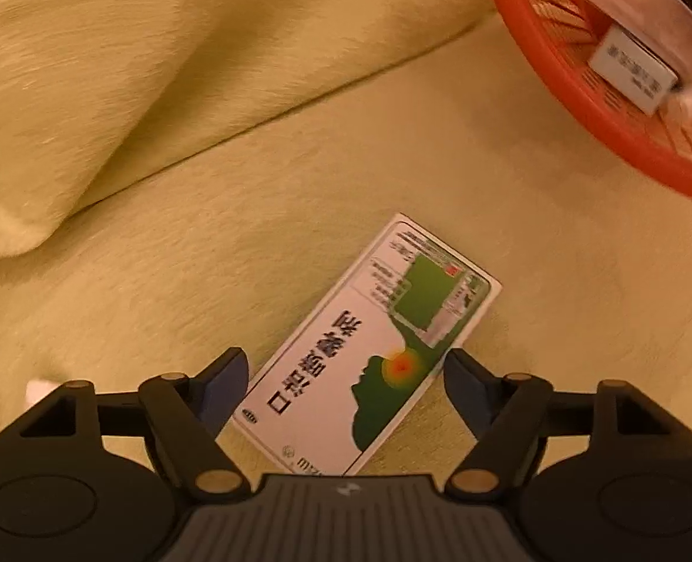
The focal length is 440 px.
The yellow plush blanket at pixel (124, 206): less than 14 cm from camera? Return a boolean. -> false
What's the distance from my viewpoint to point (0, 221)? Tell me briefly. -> Roughly 19.7 cm.
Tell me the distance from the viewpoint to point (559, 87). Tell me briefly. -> Depth: 13.8 cm.
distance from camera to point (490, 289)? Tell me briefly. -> Maybe 17.3 cm.
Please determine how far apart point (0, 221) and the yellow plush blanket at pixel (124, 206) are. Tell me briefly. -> Looks like 8.4 cm.
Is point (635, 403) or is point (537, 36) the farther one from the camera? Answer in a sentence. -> Point (537, 36) is further.
